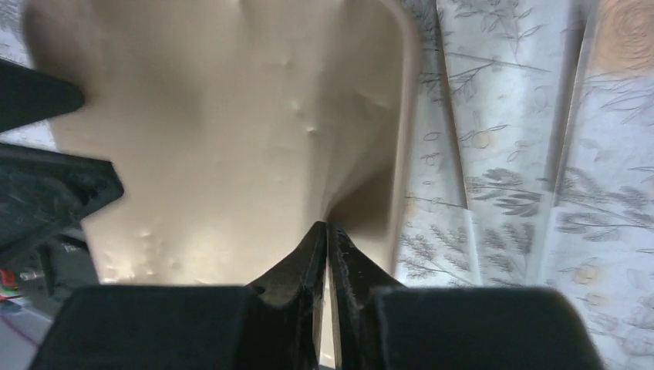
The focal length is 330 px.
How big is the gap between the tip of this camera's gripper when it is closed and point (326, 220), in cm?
0.6

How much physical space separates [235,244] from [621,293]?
218 mm

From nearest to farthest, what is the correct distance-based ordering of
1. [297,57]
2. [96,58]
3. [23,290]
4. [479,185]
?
[297,57] < [96,58] < [479,185] < [23,290]

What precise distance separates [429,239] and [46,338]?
20.1 centimetres

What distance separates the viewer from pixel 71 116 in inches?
6.75

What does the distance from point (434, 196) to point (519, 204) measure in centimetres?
4.6

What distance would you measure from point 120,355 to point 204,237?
15.8 cm

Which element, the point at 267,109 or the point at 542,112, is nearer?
the point at 267,109

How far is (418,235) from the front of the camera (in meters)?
0.212

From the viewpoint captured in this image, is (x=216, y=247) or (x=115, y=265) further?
(x=115, y=265)

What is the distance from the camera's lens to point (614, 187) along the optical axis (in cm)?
17.0

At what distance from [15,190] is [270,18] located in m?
0.098

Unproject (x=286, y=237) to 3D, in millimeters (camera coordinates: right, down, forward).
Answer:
(-21, 23, 163)

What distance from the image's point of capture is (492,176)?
0.608 ft

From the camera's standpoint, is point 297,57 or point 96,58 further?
point 96,58

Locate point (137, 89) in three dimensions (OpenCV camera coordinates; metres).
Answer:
(-0.091, -0.047, 0.156)

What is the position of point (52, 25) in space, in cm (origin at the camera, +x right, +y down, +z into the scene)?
(-12.8, -7.6, 15.3)

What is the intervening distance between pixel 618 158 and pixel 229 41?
0.633 feet

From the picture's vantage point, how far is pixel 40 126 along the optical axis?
272 mm

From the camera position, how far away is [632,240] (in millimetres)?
176

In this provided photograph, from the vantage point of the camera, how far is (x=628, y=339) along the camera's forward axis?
0.646 feet

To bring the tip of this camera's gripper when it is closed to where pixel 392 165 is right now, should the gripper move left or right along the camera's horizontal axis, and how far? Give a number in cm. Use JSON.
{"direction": "right", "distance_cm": 2.6}

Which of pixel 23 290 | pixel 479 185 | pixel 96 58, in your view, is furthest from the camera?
pixel 23 290

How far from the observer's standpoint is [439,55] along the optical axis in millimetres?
171

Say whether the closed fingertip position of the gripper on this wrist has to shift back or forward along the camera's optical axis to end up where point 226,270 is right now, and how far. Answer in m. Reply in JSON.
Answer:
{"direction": "forward", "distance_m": 0.034}

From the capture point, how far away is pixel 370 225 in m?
0.150

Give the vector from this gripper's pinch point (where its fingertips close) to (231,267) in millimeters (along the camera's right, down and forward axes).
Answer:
(-53, 24, 31)
